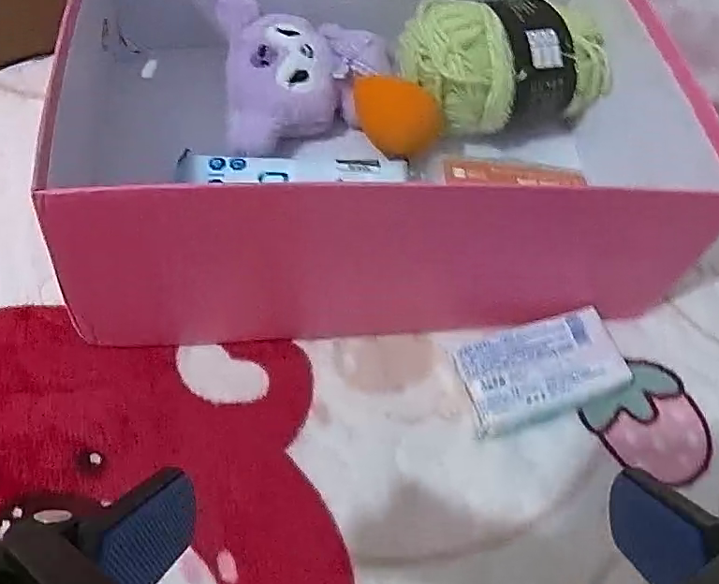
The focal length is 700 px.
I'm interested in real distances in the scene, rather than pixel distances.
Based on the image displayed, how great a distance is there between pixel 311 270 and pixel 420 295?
0.055 metres

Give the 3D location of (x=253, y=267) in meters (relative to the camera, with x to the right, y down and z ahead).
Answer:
(-0.040, -0.009, 0.260)

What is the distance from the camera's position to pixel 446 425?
1.004 feet

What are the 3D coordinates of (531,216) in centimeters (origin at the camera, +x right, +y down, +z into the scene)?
(6.4, -2.9, 25.7)

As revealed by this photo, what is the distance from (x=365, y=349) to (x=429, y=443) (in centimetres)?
5.2

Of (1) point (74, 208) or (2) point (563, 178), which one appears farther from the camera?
(2) point (563, 178)

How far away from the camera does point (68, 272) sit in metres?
0.244

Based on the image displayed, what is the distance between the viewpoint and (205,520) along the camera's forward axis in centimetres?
26.4

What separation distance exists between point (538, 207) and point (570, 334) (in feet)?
0.299

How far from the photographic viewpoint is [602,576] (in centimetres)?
27.1

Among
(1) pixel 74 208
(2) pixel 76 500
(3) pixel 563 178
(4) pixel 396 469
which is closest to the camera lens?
(1) pixel 74 208

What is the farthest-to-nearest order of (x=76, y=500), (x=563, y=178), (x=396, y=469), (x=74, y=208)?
1. (x=563, y=178)
2. (x=396, y=469)
3. (x=76, y=500)
4. (x=74, y=208)

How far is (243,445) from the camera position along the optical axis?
0.286 meters

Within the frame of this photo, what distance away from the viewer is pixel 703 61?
0.430 meters

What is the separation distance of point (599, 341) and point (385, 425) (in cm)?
11.0

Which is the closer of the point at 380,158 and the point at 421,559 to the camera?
the point at 421,559

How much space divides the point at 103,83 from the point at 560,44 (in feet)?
0.817

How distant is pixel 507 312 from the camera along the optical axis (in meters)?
0.323

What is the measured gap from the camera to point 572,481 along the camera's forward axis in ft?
0.977

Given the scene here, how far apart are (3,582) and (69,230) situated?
159mm

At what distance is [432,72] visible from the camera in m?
0.354

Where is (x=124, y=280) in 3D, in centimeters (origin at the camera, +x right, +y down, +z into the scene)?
(-8.8, -0.5, 25.4)
